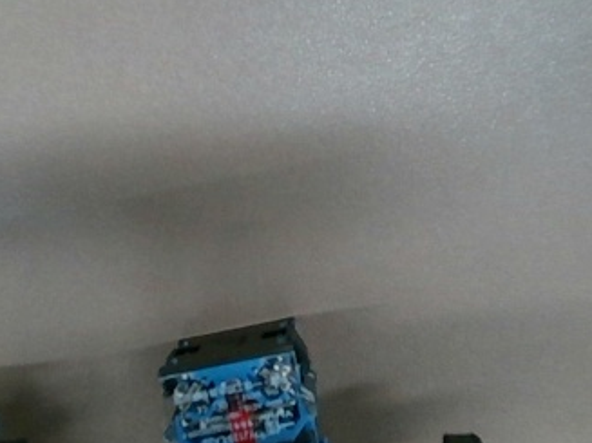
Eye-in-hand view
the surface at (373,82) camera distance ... 7.0 in
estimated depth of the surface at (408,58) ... 7.0 in
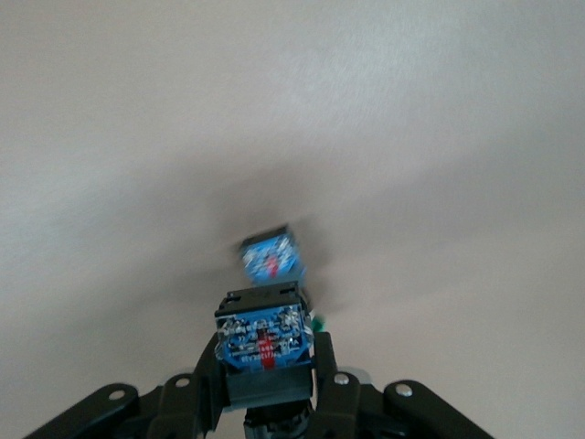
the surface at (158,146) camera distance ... 9.3 in
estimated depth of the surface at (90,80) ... 8.9 in
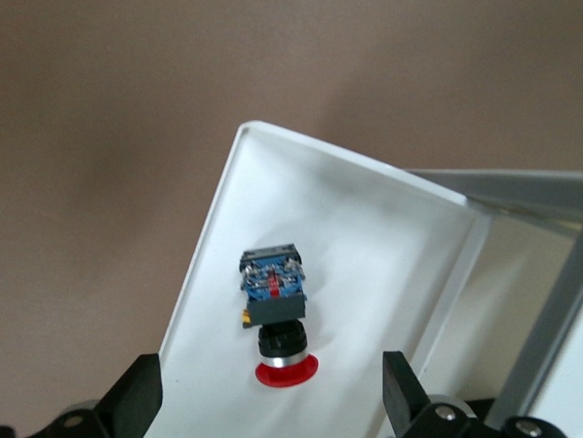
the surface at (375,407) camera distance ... 9.8 in
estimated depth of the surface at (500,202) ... 6.2 in
